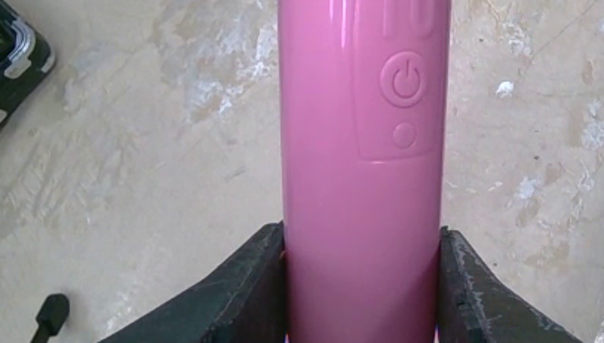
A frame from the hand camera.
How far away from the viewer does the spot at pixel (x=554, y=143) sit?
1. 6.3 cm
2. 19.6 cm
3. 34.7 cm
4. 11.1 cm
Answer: 3
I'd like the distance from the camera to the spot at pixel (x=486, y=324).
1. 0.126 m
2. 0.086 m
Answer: 2
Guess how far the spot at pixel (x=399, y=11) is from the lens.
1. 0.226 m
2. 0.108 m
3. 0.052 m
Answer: 2
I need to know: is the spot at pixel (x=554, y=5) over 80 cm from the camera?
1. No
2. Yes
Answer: 1
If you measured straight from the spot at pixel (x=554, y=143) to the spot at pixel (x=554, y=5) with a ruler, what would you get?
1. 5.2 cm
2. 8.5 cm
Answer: 2
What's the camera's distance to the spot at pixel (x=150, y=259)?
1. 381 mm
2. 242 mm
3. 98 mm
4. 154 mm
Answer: 1
